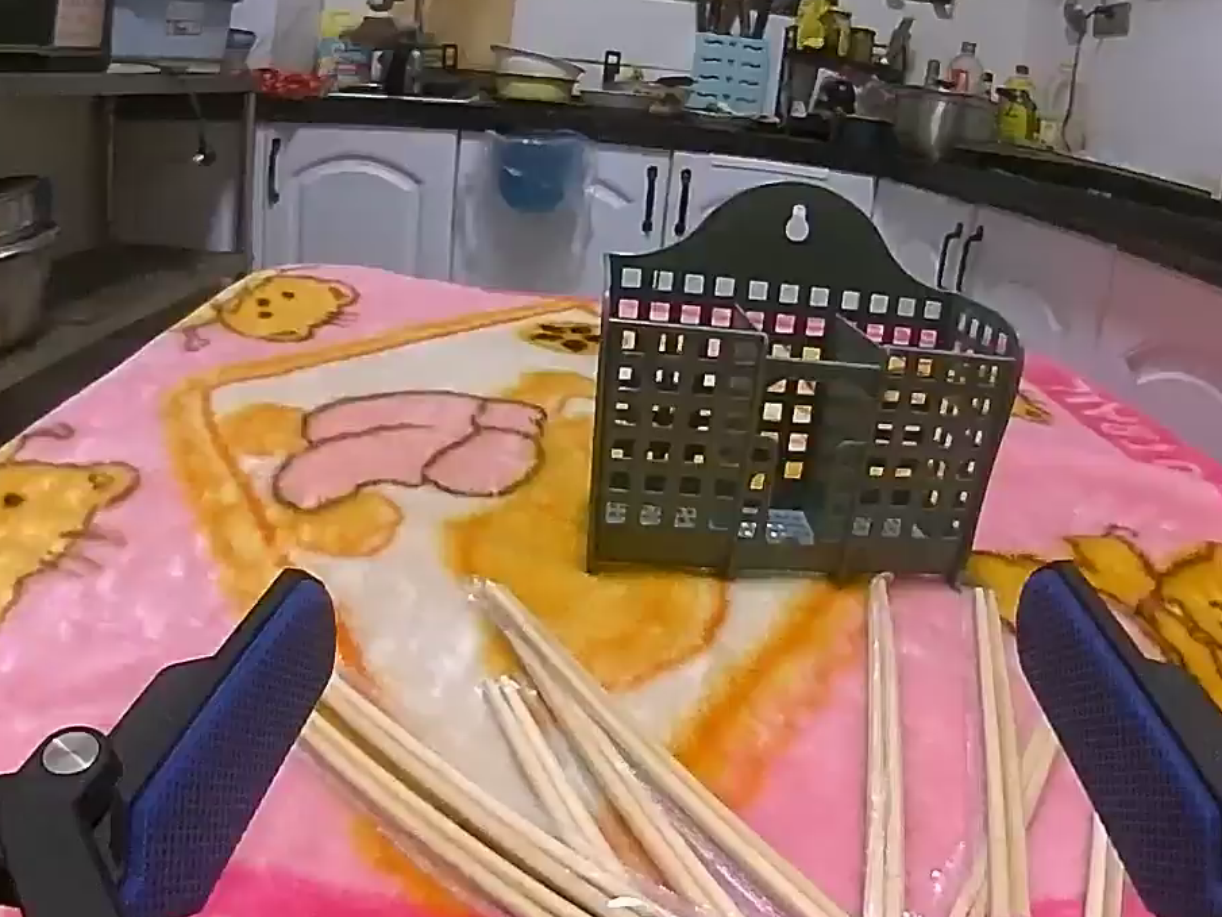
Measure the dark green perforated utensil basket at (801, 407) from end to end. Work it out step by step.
Actual size ~ 17.4 cm
Opposite edges: (798, 572), (817, 186)
Size in pixels = sqrt((817 - 798)**2 + (572 - 186)**2) = 386 px
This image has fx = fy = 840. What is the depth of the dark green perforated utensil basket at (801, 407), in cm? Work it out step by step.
Depth = focal length * actual size / size in pixels = 840 * 17.4 / 386 = 37.9 cm
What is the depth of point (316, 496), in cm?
36.1
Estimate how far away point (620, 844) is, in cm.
19.6
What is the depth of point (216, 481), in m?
0.358
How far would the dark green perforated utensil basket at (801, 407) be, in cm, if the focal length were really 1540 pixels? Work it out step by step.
Depth = focal length * actual size / size in pixels = 1540 * 17.4 / 386 = 69.4 cm
